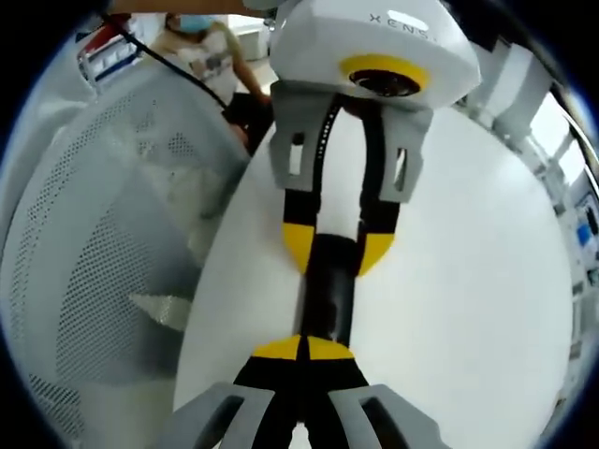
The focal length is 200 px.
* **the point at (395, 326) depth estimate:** 14.9 cm
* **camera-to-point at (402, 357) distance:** 13.7 cm
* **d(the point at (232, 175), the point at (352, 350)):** 21.8 cm
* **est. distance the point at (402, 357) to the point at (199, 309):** 18.4 cm
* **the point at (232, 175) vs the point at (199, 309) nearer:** The point at (199, 309)
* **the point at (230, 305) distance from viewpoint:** 14.9 cm
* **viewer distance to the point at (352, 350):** 14.1 cm
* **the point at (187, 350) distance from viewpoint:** 12.9 cm
